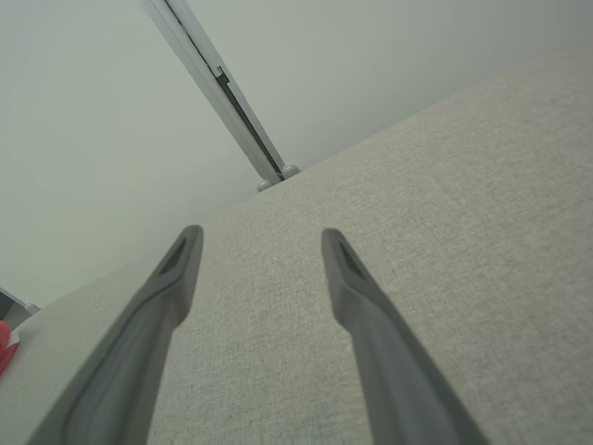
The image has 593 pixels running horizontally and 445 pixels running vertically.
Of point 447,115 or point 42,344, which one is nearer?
point 447,115

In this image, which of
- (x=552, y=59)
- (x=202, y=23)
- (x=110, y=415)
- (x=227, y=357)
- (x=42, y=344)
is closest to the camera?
(x=110, y=415)

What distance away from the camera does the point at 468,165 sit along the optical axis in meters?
0.26

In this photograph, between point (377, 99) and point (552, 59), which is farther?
point (377, 99)

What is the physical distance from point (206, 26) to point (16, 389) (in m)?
0.64

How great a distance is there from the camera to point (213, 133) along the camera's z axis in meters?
0.65

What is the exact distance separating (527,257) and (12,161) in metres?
0.95

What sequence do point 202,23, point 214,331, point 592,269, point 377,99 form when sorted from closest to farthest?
point 592,269, point 214,331, point 202,23, point 377,99

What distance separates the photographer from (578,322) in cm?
15.2

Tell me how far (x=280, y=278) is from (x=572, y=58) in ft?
1.19

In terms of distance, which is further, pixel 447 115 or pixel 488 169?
pixel 447 115

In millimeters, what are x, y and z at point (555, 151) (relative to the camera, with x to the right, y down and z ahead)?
(188, -52, 232)

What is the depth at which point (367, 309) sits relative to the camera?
77 mm

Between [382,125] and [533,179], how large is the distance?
1.584 ft

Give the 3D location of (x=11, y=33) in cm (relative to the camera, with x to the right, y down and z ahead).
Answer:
(-55.0, -36.7, 50.3)

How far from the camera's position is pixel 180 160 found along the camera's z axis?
0.67m

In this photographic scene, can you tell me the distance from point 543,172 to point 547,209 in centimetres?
3.8

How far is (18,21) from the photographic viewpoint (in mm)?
494

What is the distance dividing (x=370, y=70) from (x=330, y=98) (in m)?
0.09

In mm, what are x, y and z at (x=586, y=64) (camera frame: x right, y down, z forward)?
(274, -149, 295)

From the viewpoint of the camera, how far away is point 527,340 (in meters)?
0.16

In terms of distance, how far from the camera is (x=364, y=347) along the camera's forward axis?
75mm

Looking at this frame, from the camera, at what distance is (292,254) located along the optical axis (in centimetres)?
27.5
